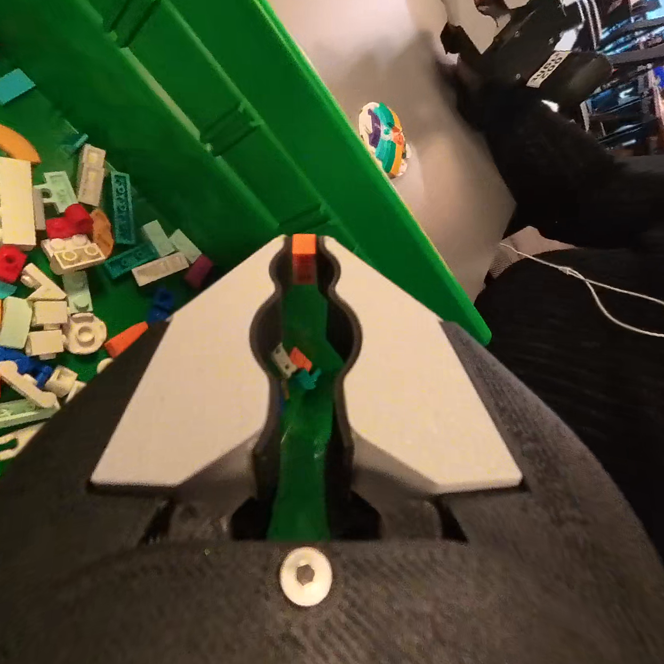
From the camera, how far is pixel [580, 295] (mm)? The depth is 357 millimeters.
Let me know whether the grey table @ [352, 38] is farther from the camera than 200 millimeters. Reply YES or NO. YES.
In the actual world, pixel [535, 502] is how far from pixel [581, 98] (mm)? Somewhere around 430 millimeters.
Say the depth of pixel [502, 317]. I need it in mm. The camera is 376 millimeters from pixel [502, 317].
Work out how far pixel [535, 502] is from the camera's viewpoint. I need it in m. 0.067 meters from the camera.
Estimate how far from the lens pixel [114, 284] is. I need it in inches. 6.8 inches or so.
